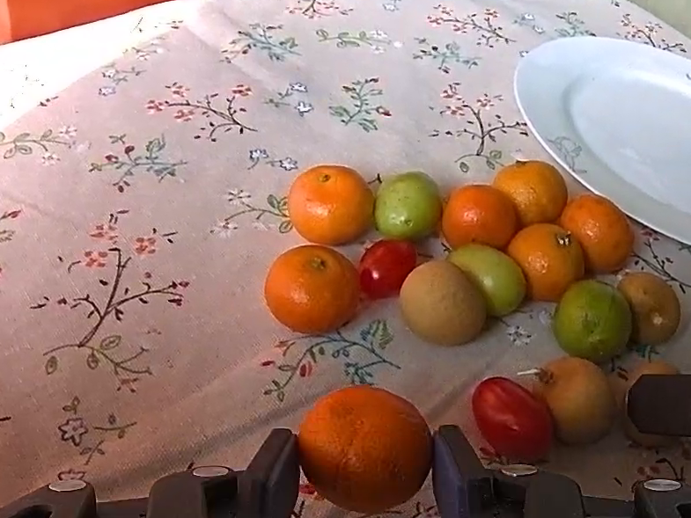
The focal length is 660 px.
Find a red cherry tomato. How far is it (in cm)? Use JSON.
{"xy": [513, 421], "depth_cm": 19.4}
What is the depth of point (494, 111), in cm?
34.5
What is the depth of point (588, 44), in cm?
39.2
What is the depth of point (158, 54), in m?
0.34
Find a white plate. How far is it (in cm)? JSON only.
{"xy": [650, 127], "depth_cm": 35.4}
